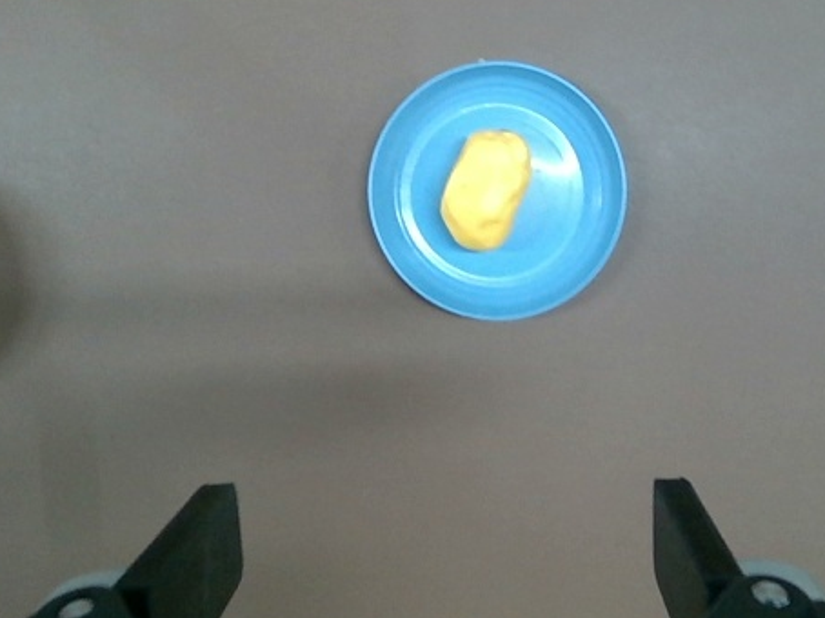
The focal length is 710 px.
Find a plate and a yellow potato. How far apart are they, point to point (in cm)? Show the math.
Plate: pixel (567, 226), depth: about 55.5 cm
Yellow potato: pixel (486, 184), depth: about 50.5 cm
Difference in the image plane: about 7.0 cm
Depth difference = 55.5 - 50.5 = 5.0 cm
Distance = sqrt(difference in the image plane^2 + depth difference^2) = sqrt(7.0^2 + 5.0^2) = 8.6 cm
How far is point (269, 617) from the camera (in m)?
0.58
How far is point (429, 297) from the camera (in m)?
0.54
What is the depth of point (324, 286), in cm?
56.4
